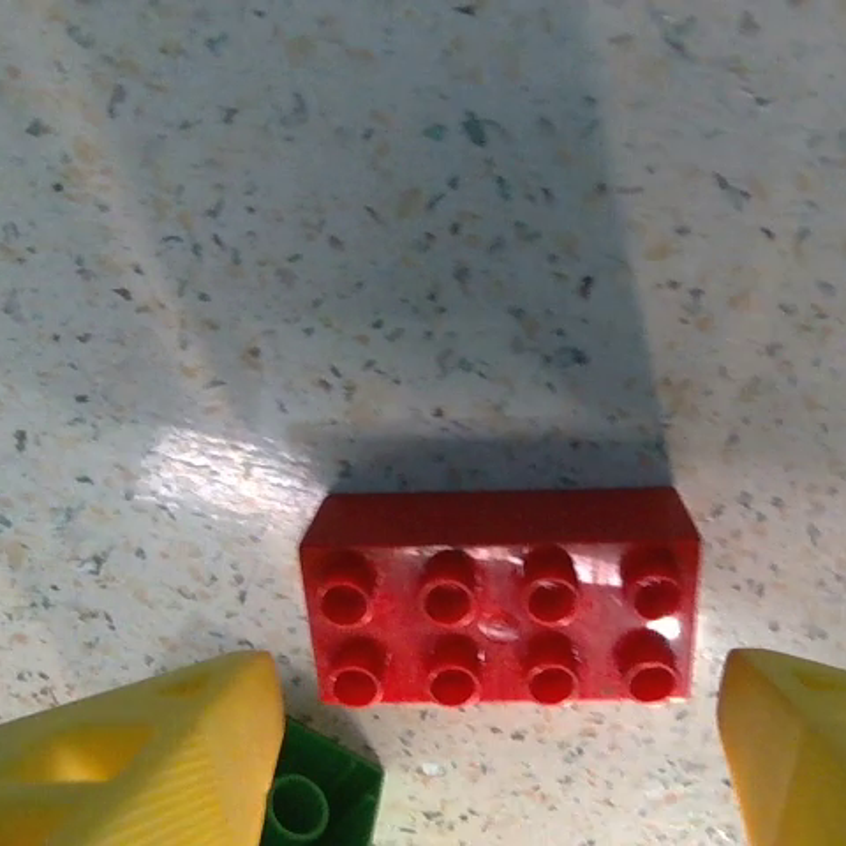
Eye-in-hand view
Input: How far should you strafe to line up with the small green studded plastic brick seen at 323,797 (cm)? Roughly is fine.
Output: left 3 cm
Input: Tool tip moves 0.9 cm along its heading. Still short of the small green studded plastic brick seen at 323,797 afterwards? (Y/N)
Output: Y
